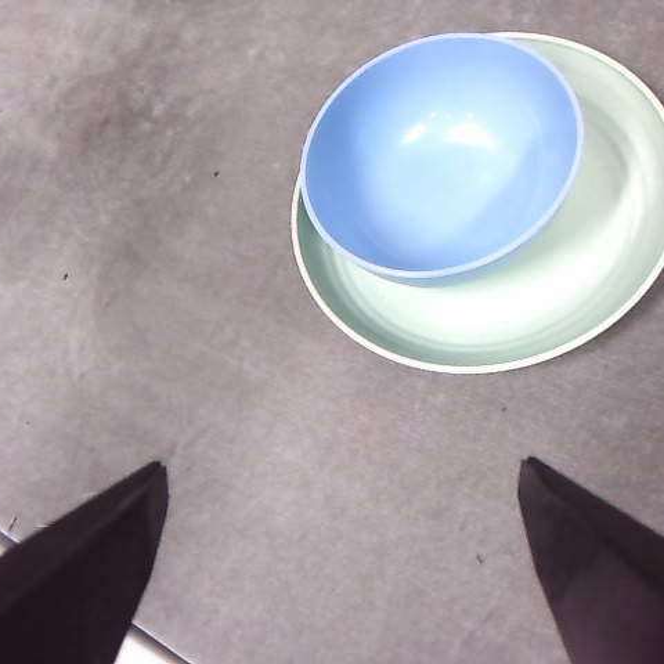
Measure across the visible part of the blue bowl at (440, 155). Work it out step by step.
Actual size ≈ 13.9 cm
Opposite edges: (311, 220), (572, 90)
Size in pixels = sqrt((572 - 311)^2 + (220 - 90)^2) = 292 px
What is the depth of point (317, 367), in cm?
34.5
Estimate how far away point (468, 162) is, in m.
0.366
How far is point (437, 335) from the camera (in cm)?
33.0
